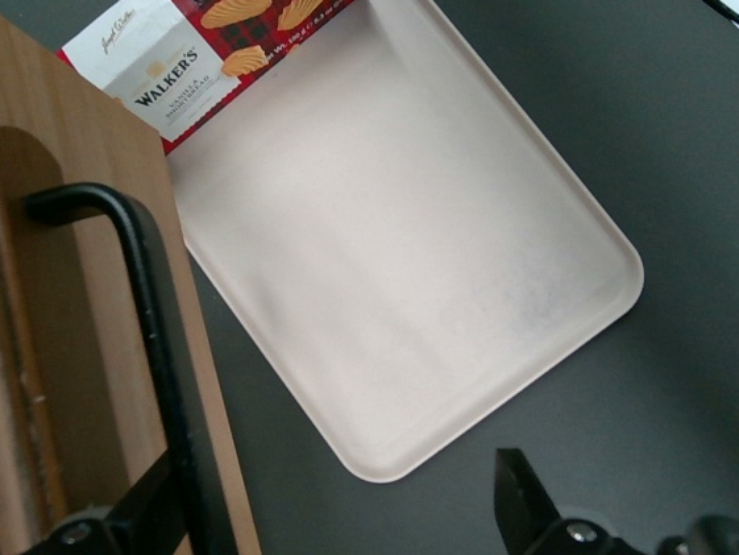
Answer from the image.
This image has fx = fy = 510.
In this image, is the spot at x=206, y=206 over 100 cm away from the camera?
Answer:
nope
Quick one: depth of the spot at x=584, y=189 in centimetres? Reply in plain English.
Answer:
About 37.2 cm.
quick q: the spot at x=218, y=135 under 20 cm from the cam?
Answer:
nope
How far does the spot at x=548, y=309 lie from the point of view of this shot in centimetres? Reply in plain English.
Answer:
37.8 cm.
Which is at a greater distance from the camera, the spot at x=245, y=456 or the spot at x=71, y=237? Reply in plain English.
Answer:
That's the spot at x=245, y=456.
Looking at this photo, what's the depth of the spot at x=36, y=54 in centimetres? Reply in plain English.
Answer:
Maybe 18.4 cm.
In the actual world, the spot at x=548, y=309 is how far from the spot at x=245, y=456 in centimetres? Reply in plain English.
Answer:
About 26.1 cm.
